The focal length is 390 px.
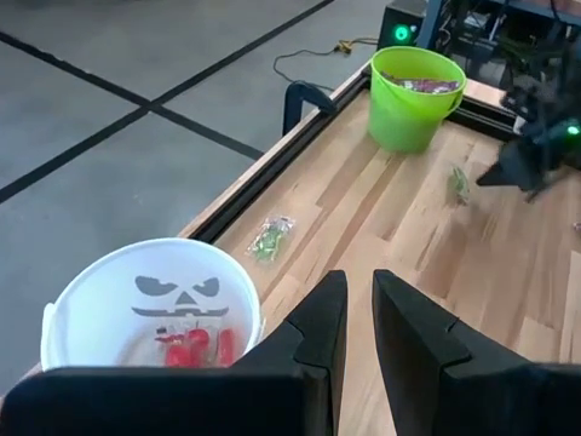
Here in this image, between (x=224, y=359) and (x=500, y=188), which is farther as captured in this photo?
(x=500, y=188)

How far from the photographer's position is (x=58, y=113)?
2.104m

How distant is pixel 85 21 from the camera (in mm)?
2843

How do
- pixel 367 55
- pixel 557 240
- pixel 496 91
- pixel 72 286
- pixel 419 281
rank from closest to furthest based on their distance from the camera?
1. pixel 72 286
2. pixel 419 281
3. pixel 557 240
4. pixel 496 91
5. pixel 367 55

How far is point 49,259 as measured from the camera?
1.492 metres

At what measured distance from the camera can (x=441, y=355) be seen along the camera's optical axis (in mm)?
59

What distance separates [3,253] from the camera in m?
1.504

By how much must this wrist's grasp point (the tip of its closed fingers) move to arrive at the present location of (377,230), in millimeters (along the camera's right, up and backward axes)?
(95, 3, -403)

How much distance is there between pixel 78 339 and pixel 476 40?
2763 mm

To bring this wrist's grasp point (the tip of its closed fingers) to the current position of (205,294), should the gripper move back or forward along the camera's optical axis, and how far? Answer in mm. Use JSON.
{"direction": "forward", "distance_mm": 272}

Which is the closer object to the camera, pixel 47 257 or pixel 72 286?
pixel 72 286

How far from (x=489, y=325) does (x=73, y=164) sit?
1.897 metres

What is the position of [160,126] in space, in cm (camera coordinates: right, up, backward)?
(-65.7, 46.6, -207.1)

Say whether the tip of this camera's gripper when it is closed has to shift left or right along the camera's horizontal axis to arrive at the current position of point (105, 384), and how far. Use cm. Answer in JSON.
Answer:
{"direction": "left", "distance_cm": 3.7}

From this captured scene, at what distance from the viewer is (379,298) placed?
0.092m

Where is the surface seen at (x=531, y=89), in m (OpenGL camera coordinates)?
(0.276, 0.148, -0.423)

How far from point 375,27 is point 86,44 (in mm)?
2110

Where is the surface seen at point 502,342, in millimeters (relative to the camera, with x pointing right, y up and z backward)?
(234, -137, -409)

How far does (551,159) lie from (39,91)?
2519mm

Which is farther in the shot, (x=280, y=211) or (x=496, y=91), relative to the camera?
(x=496, y=91)

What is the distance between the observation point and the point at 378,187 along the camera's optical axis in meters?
0.568

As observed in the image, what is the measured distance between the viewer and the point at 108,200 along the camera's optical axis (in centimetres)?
170.5

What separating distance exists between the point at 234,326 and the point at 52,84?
2.447 meters

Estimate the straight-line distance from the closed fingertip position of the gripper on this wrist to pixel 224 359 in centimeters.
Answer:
27.7

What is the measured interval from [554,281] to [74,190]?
1.782 metres

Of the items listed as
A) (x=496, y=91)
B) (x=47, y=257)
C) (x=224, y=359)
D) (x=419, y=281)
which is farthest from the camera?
(x=47, y=257)

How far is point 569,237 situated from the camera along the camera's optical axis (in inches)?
20.34
